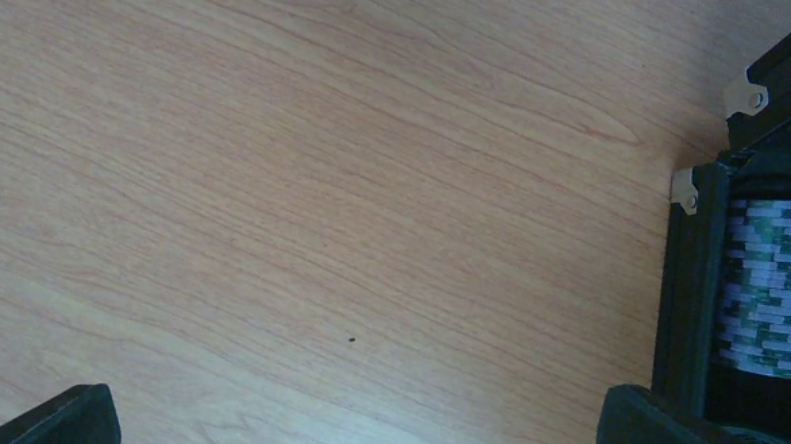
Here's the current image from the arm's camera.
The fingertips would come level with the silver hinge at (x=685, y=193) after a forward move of six inches.
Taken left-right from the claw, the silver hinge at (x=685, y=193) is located six inches right.
